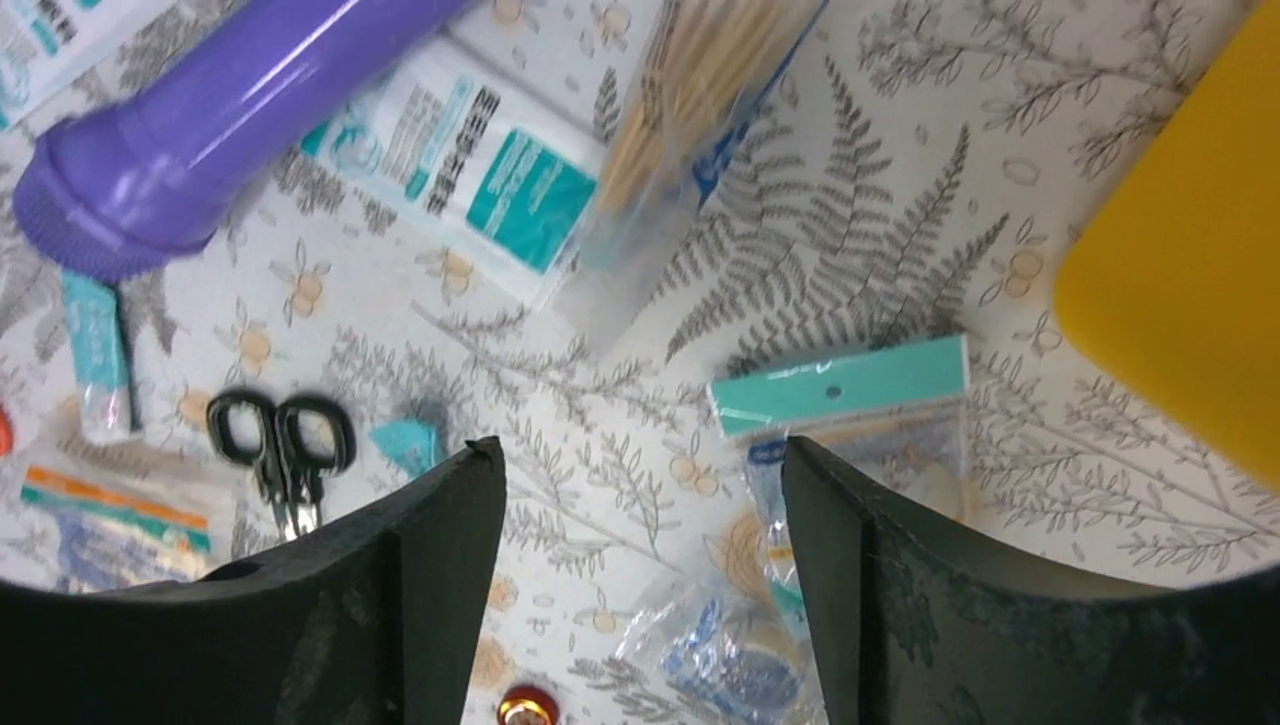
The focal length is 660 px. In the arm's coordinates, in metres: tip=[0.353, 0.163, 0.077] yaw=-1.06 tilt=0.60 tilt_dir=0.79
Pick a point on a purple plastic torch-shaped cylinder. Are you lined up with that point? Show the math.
Purple plastic torch-shaped cylinder: at (135, 177)
Going straight down, the gripper lands at: (686, 360)
Gap right in the image ≈ -0.157 m
Gap up in the image ≈ 0.061 m
Image right, in the arm's axes = (cos(yaw), sin(yaw)) = (cos(-1.06), sin(-1.06)) = (0.489, -0.872)
Image up, in the arm's axes = (-sin(yaw), cos(yaw)) = (0.872, 0.489)
Move = gap right * image right + gap up * image up = -0.157 * (0.489, -0.872) + 0.061 * (0.872, 0.489) = (-0.024, 0.167) m
Goal = tip + move = (0.353, 0.163) + (-0.024, 0.167) = (0.329, 0.330) m
Length of the move = sqrt((-0.024)^2 + 0.167^2) = 0.169 m
Lined up (within 0.02 m)? 0.169 >= 0.02, so no
